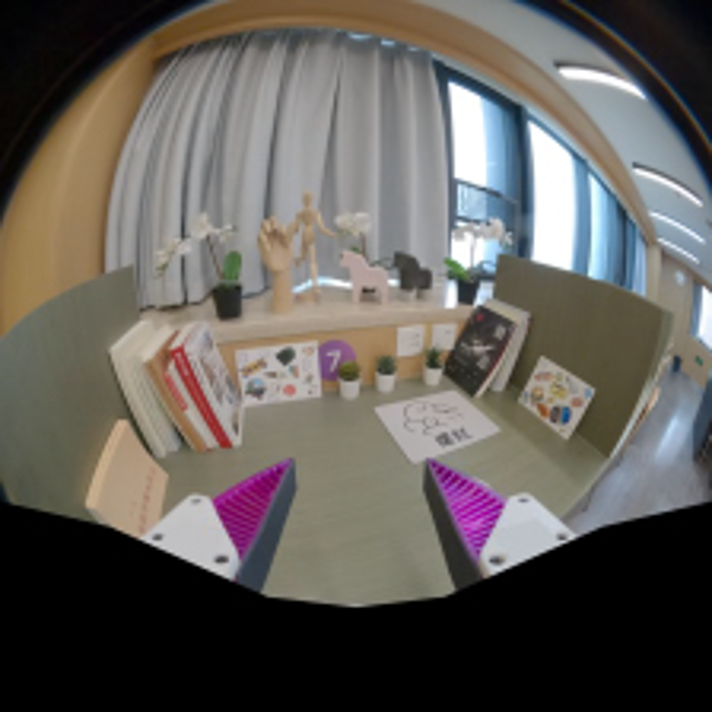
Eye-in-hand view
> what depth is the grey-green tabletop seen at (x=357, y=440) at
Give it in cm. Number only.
58.1
